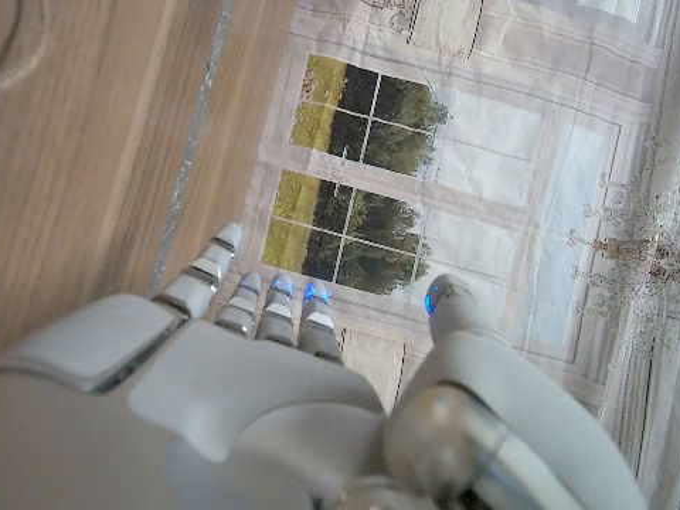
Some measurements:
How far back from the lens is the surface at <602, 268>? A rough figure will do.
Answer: 594 mm.
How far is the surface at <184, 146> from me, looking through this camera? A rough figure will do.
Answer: 246 mm.
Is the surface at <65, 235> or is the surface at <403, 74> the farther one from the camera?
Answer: The surface at <403, 74>.
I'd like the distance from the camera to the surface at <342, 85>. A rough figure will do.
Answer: 549 mm.
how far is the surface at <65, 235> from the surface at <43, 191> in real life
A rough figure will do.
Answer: 25 mm.
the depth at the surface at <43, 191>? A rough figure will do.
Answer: 122 mm.
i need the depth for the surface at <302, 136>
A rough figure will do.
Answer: 536 mm.
